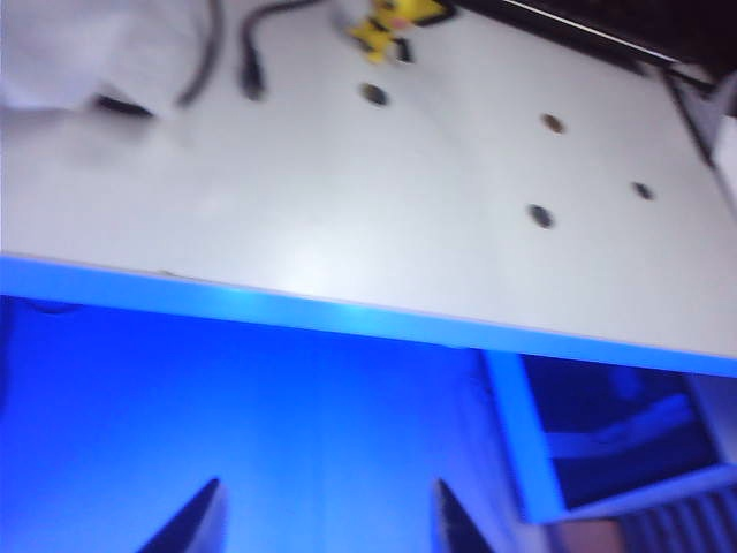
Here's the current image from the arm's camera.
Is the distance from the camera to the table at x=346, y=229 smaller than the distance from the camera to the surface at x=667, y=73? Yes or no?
yes

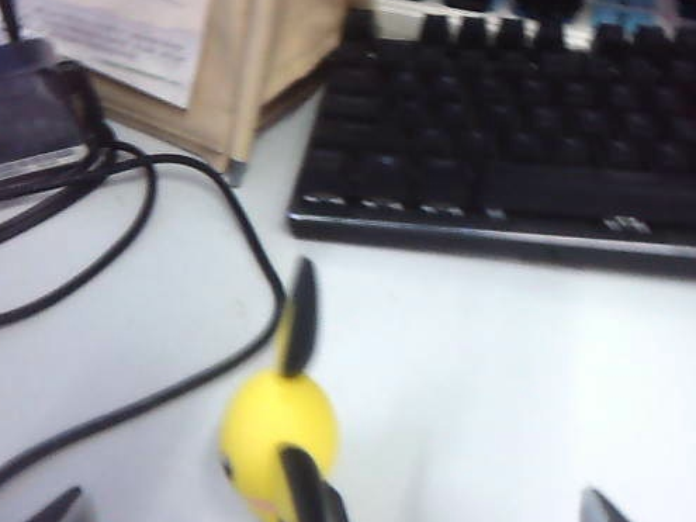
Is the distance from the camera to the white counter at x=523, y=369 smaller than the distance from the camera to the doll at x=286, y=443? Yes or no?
no

